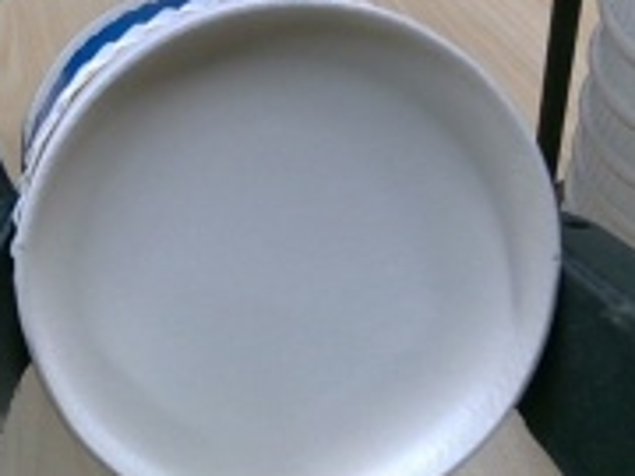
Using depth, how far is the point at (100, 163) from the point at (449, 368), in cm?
4.4 cm.
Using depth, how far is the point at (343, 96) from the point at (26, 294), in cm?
3.8 cm.
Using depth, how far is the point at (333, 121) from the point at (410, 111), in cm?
0.8 cm.
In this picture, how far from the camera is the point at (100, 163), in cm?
7.6 cm.
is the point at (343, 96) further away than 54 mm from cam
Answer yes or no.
Yes.
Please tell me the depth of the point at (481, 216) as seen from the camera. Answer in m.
0.087 m.
